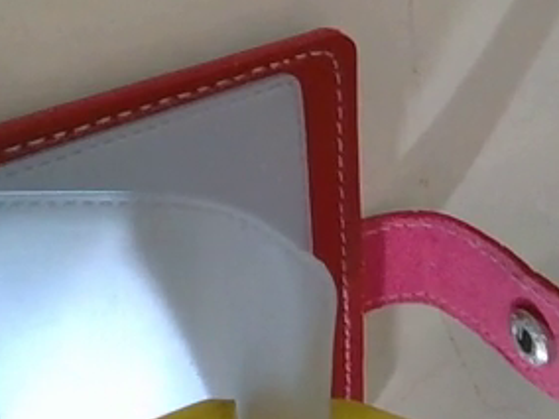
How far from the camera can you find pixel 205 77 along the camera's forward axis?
0.106 meters

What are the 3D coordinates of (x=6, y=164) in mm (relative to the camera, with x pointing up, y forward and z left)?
(6, 93, 33)

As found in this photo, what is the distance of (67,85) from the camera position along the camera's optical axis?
0.099 meters

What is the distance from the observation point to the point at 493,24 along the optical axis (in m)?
0.148

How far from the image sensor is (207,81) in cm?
10.6

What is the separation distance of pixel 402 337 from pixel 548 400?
8.5 cm

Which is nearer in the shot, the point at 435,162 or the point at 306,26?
the point at 306,26

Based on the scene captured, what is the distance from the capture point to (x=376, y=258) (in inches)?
5.87

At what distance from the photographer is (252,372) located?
0.096m

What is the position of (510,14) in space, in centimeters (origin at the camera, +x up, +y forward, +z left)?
(3.8, 15.1, -4.6)

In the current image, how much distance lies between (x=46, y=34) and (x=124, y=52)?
1.1 cm

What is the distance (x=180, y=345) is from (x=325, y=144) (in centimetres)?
3.9

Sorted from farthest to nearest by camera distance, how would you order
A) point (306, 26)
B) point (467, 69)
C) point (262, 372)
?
point (467, 69) → point (306, 26) → point (262, 372)

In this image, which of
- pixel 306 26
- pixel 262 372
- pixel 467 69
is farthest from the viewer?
pixel 467 69

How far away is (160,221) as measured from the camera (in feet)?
0.341

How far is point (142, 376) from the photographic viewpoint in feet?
0.354

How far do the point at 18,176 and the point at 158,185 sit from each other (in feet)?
0.064

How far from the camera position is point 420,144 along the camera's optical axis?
0.489ft

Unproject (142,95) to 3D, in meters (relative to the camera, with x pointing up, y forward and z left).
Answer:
(0.015, 0.102, 0.018)

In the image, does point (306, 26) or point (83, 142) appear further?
point (306, 26)

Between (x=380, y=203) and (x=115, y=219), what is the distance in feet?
0.205

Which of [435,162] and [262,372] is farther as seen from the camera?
[435,162]

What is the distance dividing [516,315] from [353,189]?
3.4cm
